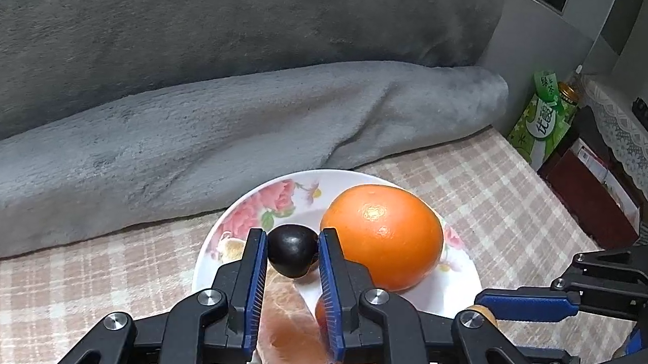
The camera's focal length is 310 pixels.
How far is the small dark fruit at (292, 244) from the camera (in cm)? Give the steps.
Real span ≈ 2.3 cm
Edge pixels: (292, 224), (292, 279)
Span in the image = 279 − 224 = 55 px
Depth = focal length × real span ÷ span in the image = 310 × 2.3 ÷ 55 = 13.0 cm
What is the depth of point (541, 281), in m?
0.207
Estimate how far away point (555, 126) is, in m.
0.504
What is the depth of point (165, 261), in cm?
18.7
